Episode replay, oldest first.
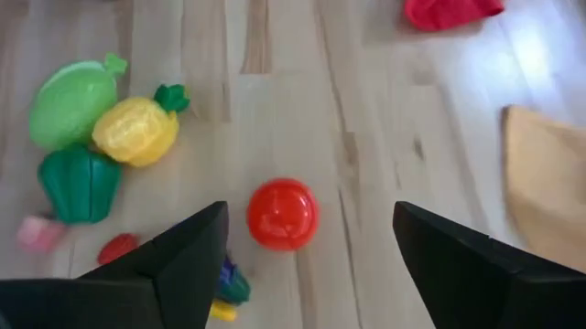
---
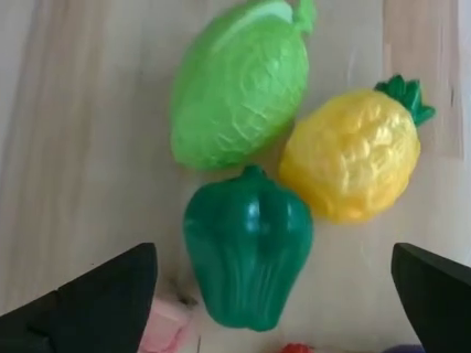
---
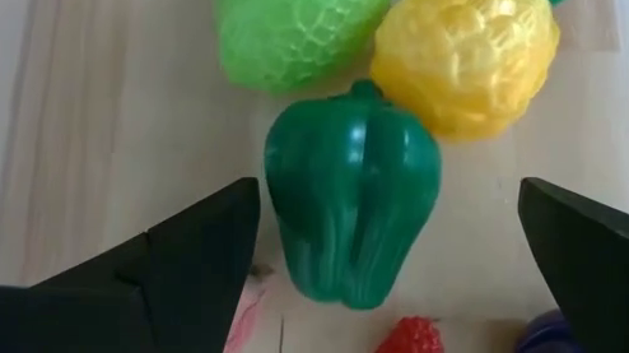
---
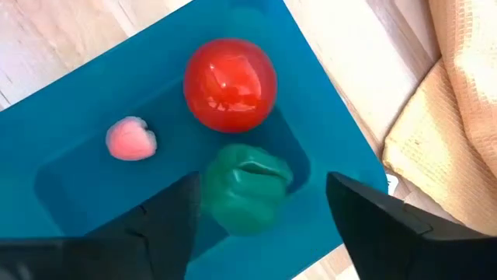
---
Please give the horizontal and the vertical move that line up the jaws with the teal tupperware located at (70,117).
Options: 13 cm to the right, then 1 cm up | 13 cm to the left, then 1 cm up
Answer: 13 cm to the left, then 1 cm up
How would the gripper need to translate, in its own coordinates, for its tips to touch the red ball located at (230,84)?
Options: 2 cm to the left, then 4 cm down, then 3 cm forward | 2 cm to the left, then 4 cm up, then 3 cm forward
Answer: 2 cm to the left, then 4 cm up, then 3 cm forward
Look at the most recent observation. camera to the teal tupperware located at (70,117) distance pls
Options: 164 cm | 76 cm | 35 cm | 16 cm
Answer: 16 cm
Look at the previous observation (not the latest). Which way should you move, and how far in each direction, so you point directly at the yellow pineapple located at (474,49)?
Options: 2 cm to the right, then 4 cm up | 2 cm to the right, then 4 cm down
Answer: 2 cm to the right, then 4 cm up
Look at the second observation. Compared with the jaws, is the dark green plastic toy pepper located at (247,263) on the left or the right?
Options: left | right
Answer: left
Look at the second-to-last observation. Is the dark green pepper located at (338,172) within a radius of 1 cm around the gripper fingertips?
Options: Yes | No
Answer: No
